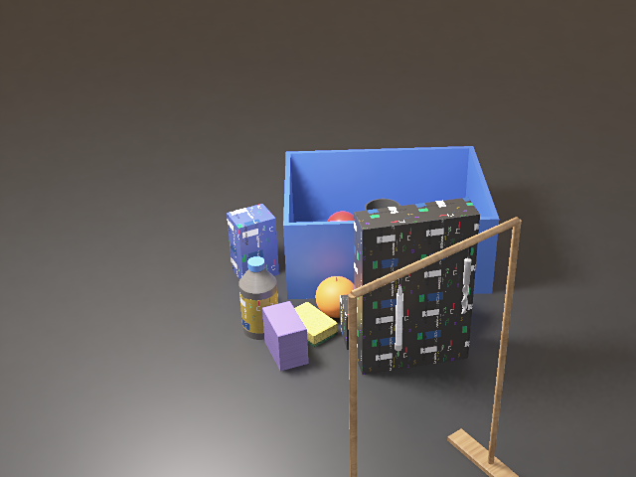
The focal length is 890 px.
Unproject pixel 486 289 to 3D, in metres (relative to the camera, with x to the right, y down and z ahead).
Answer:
(0.328, 0.100, 1.731)

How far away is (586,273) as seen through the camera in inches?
70.20

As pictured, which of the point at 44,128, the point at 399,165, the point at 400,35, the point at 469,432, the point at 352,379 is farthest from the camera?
the point at 400,35

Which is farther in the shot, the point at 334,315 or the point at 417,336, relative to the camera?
the point at 334,315

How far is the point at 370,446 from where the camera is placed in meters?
1.402

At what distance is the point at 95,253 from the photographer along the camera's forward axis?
6.207 feet

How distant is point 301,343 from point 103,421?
0.355 metres

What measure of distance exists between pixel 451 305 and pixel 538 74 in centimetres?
137.5

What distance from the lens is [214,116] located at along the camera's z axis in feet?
8.077

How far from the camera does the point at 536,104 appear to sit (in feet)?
8.111

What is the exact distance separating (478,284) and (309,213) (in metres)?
0.437

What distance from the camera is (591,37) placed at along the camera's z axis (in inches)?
114.40

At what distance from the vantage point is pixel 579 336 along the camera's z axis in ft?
5.308

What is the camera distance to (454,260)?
4.766 ft

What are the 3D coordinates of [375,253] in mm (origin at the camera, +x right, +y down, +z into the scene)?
(91, 24, 1413)

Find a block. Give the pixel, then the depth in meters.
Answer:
(285, 336), 1.521 meters

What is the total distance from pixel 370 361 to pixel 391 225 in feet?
0.892

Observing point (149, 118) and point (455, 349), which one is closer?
point (455, 349)

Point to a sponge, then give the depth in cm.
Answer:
(316,324), 162.1 cm
